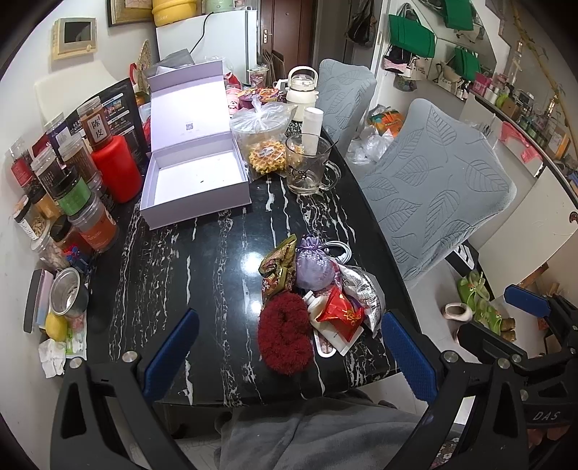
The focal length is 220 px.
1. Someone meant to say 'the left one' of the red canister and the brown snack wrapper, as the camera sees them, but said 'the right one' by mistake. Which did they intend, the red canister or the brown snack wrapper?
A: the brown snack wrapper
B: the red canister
B
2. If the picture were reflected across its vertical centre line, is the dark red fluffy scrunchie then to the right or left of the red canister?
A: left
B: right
A
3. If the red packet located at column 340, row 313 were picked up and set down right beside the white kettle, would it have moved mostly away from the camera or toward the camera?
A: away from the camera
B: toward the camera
A
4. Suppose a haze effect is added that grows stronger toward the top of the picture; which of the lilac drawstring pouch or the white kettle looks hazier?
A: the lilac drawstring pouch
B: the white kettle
B
